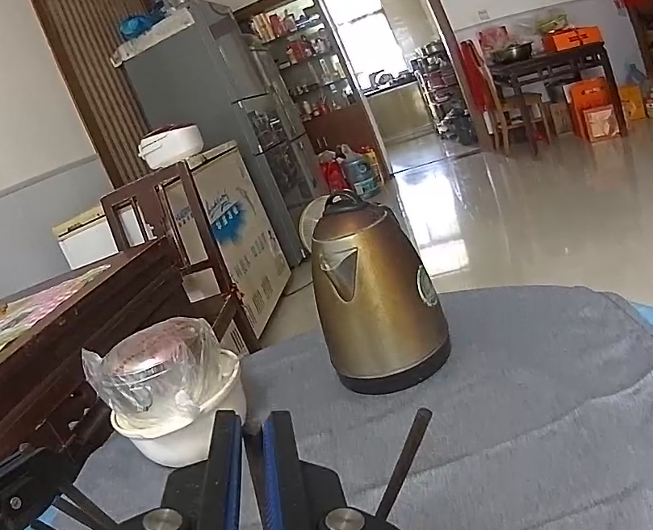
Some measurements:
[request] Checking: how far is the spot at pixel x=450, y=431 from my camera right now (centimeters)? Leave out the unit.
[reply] 47
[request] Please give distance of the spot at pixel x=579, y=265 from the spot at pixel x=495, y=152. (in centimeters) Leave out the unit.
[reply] 236
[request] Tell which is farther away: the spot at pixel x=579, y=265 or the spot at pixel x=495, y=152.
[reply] spot at pixel x=495, y=152
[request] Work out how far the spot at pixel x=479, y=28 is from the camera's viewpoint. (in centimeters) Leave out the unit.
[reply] 392
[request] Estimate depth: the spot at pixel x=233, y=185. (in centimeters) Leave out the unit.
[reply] 247
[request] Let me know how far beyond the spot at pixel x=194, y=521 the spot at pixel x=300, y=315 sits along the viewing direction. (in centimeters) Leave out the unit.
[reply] 231
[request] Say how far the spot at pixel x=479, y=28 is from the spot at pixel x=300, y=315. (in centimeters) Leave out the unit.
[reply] 318
